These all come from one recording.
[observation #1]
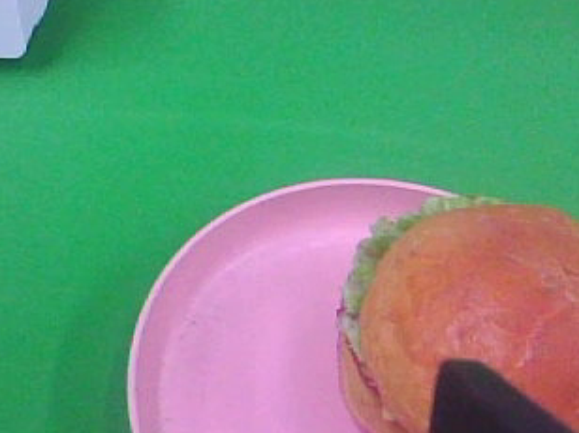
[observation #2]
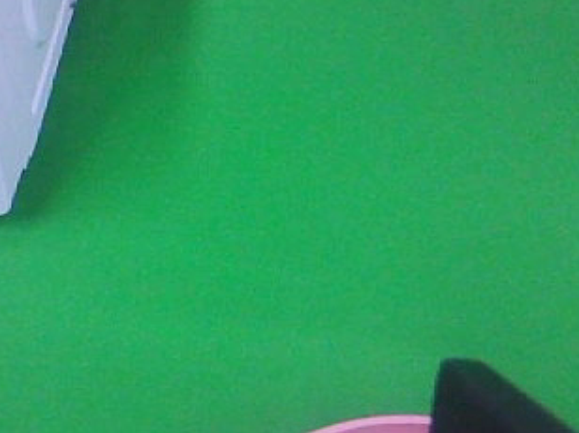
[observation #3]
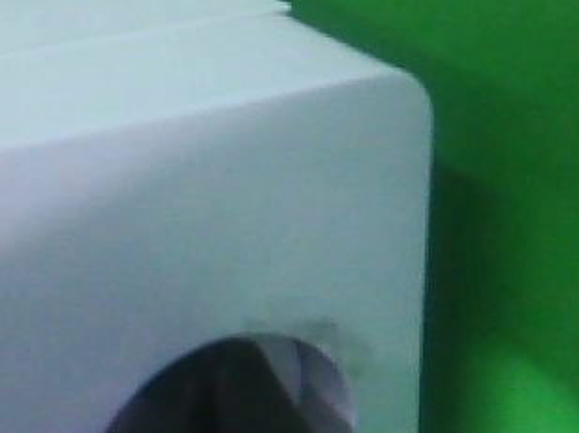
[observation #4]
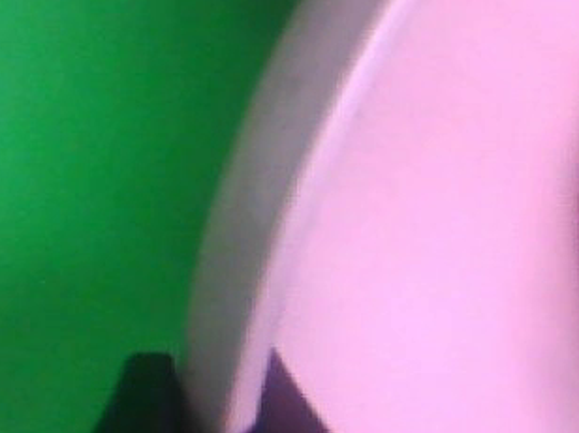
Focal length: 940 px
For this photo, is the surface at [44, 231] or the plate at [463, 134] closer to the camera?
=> The plate at [463, 134]
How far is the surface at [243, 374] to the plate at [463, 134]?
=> 2.2 inches
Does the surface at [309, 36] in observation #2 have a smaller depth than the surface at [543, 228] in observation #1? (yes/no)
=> No
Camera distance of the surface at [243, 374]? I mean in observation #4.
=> 3.7 inches
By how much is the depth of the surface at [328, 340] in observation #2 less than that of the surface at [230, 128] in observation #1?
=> 3.0 inches
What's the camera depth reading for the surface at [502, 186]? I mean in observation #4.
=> 5.7 inches
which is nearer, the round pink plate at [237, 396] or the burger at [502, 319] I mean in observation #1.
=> The burger
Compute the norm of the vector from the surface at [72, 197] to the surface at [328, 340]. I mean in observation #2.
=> 5.9 inches
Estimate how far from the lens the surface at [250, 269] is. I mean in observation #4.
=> 3.7 inches
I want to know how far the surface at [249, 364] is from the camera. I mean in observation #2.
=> 16.6 inches
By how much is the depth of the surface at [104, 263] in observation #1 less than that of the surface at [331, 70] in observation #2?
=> 4.0 inches
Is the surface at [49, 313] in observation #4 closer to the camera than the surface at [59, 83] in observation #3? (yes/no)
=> No
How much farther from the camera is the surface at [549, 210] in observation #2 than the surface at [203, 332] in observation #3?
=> 15.2 inches
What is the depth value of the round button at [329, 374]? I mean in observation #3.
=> 4.6 inches
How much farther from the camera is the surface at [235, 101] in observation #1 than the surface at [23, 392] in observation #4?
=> 12.5 inches
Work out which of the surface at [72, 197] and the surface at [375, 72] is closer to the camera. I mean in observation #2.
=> The surface at [72, 197]
